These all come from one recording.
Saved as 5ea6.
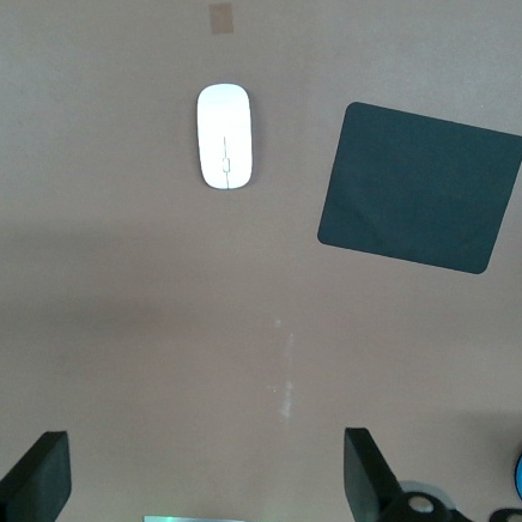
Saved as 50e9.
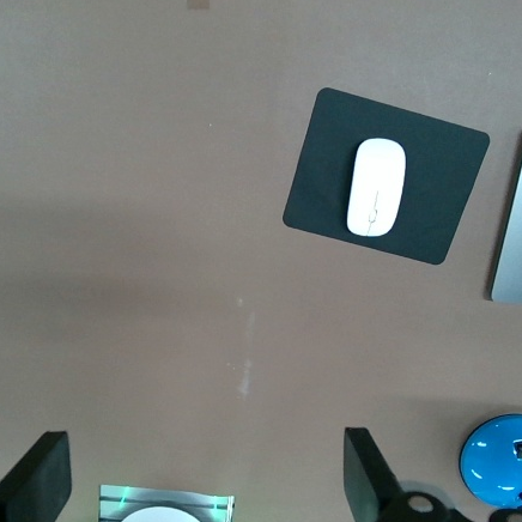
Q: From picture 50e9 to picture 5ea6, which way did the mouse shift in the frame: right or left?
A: left
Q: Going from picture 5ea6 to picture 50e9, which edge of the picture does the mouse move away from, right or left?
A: left
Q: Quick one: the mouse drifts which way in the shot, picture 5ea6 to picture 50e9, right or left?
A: right
